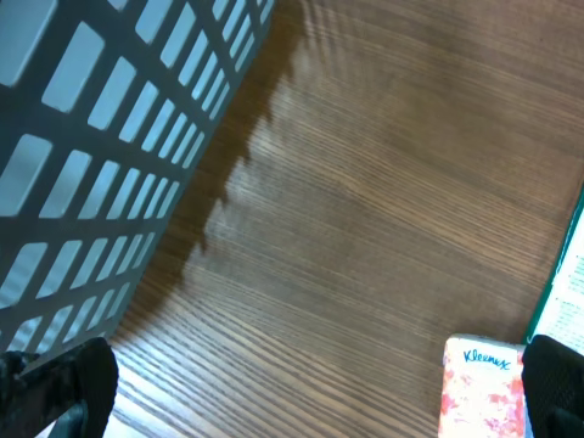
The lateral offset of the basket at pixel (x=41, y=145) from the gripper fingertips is 9.6 centimeters to the left.
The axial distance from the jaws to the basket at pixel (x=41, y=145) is 6.2 centimeters.
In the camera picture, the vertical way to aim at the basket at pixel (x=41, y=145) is up.
